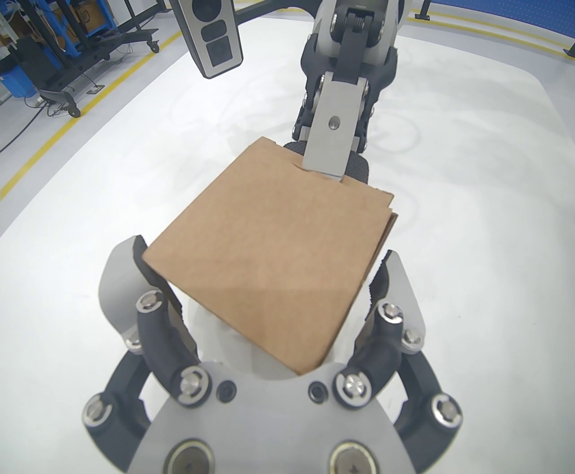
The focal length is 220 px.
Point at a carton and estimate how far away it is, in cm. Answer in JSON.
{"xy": [270, 251], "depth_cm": 8.9}
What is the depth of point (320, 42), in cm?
10.3
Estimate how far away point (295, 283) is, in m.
0.09
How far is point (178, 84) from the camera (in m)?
0.30
